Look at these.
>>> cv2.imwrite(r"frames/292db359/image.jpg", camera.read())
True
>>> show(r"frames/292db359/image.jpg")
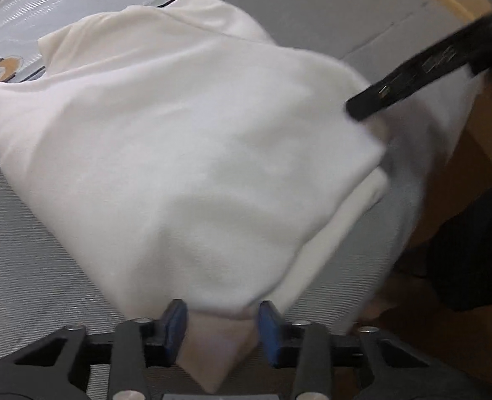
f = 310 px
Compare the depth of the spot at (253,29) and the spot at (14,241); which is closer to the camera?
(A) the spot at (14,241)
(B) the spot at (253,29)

(A) the spot at (14,241)

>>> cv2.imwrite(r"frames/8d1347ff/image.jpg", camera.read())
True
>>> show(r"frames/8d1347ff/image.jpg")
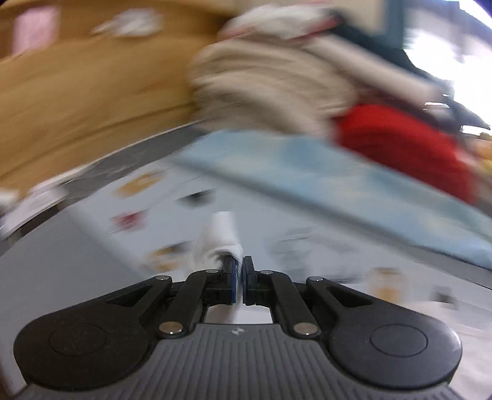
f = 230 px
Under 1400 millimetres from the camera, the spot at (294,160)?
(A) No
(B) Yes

(B) Yes

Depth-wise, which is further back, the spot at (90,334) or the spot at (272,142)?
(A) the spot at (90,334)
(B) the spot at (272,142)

(B) the spot at (272,142)

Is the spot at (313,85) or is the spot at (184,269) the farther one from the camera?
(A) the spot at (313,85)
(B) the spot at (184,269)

(A) the spot at (313,85)

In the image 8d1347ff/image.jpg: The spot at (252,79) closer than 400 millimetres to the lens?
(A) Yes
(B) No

(B) No

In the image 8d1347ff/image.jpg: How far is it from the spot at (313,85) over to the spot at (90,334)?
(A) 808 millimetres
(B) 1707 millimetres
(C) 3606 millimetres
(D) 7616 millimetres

(A) 808 millimetres

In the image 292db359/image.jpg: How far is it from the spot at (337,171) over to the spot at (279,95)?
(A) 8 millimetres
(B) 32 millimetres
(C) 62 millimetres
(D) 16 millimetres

(C) 62 millimetres

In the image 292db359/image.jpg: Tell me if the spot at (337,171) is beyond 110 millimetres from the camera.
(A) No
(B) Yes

(B) Yes

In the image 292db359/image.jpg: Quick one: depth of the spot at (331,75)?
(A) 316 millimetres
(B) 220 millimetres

(B) 220 millimetres

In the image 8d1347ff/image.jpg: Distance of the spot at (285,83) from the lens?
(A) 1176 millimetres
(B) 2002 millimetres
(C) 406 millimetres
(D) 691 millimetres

(D) 691 millimetres

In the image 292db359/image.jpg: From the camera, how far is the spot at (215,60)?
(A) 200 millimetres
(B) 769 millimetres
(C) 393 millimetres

(A) 200 millimetres

